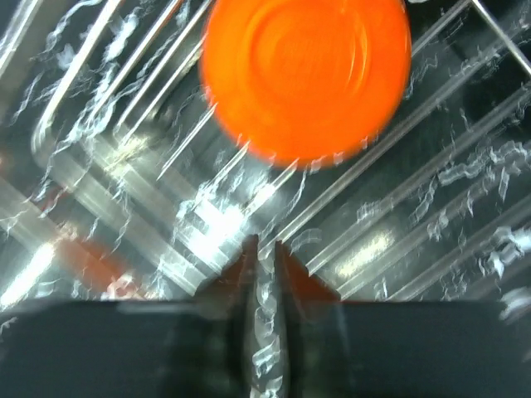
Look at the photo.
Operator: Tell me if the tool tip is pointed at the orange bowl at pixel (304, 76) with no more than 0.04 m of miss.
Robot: No
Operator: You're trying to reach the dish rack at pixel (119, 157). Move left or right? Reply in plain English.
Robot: For alignment with the dish rack, the direction of travel is left.
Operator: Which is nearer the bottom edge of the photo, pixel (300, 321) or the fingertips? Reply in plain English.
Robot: Pixel (300, 321) is closer to the bottom edge than the fingertips.
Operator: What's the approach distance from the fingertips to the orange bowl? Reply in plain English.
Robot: The approach depth from the fingertips to the orange bowl is about 0.05 m.
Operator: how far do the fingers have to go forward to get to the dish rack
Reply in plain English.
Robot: Ignoring sideways offset, the dish rack is ahead of the fingertips along the approach axis by 0.10 m.
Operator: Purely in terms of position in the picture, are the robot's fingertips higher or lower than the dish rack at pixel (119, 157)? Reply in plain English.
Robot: In the picture, the robot's fingertips appear lower than the dish rack at pixel (119, 157).
